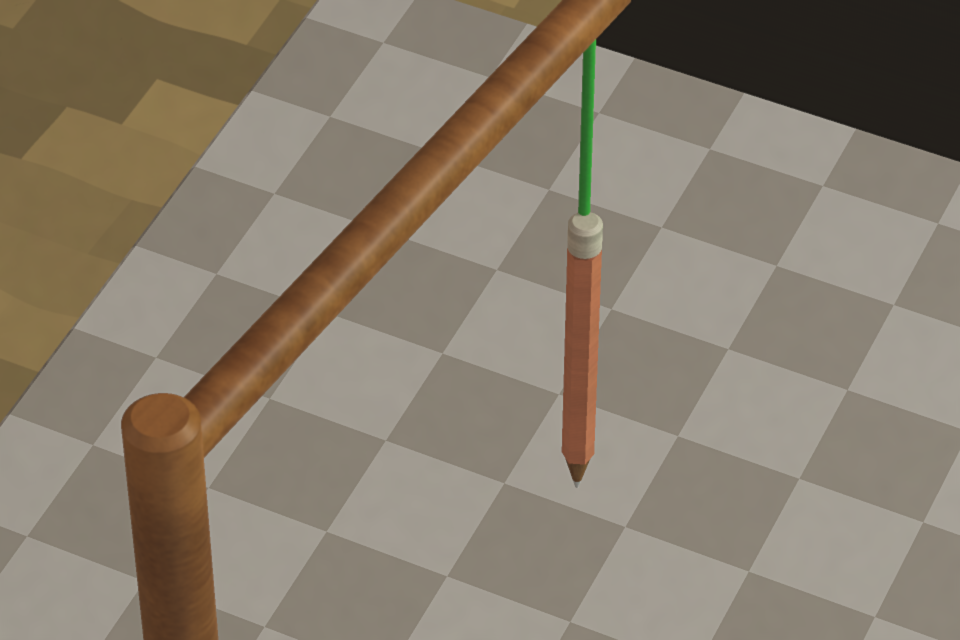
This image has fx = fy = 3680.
How far is the pencil at pixel [581, 341] from me, looking through this camera?
84.1 centimetres.
Where along the depth axis is the spot at [308, 326], counting from the camera?
71.2 centimetres.
How far does the spot at [335, 328] lie from the point of view of this shot?
125.7 centimetres.
How far would I have to move to get from the spot at [308, 326] to the spot at [335, 328] in a straight line?
54.6 centimetres.
Is the spot at [503, 129] in front of the spot at [504, 145], as seen from the camera?
Yes.
From this vantage point, how far off is the spot at [114, 520]?
119.9 centimetres.
Give an estimate of the distance between the spot at [150, 484] and the pencil at pixel [581, 341].
17.7 centimetres.
